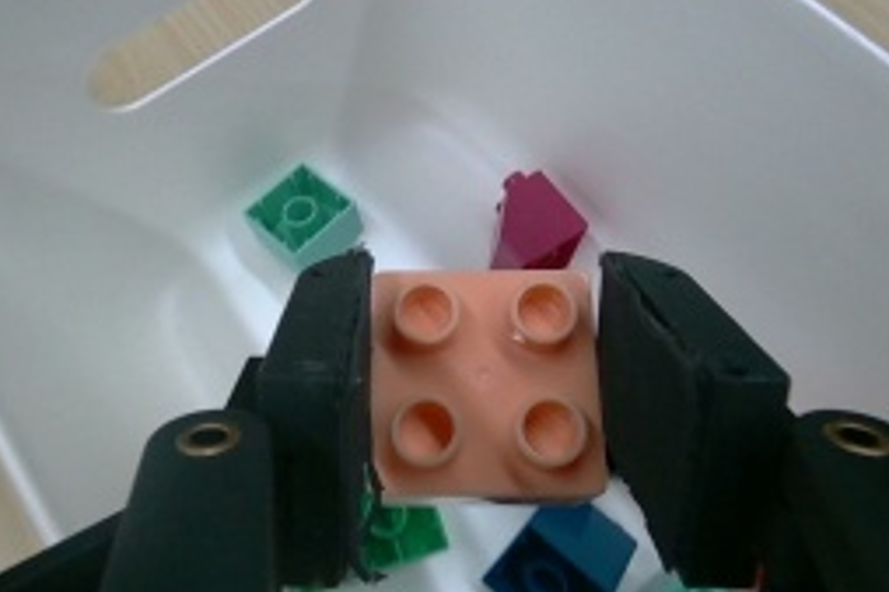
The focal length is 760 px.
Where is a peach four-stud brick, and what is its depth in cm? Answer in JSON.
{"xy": [484, 404], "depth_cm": 9.8}
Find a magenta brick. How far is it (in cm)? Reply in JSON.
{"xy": [537, 222], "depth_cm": 27.2}
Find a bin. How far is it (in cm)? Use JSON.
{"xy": [8, 173], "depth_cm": 21.0}
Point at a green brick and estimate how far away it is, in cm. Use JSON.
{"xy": [302, 215], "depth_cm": 29.5}
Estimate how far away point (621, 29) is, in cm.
22.1
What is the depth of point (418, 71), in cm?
30.1
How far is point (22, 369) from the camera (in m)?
0.16
